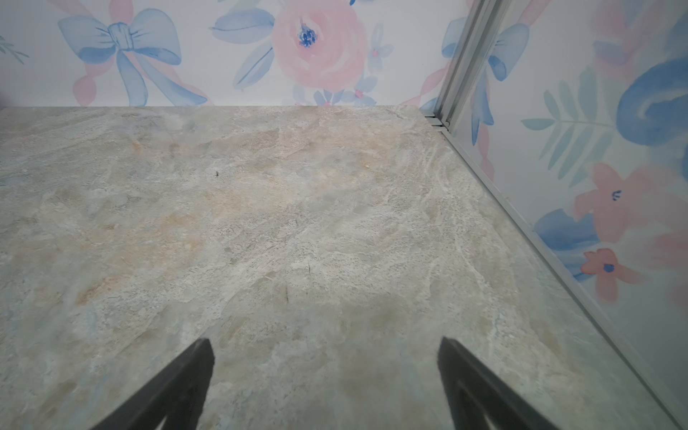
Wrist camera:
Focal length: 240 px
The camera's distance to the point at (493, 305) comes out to 0.191m.
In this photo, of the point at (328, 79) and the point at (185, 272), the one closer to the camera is the point at (185, 272).
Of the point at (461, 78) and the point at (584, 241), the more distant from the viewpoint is the point at (461, 78).
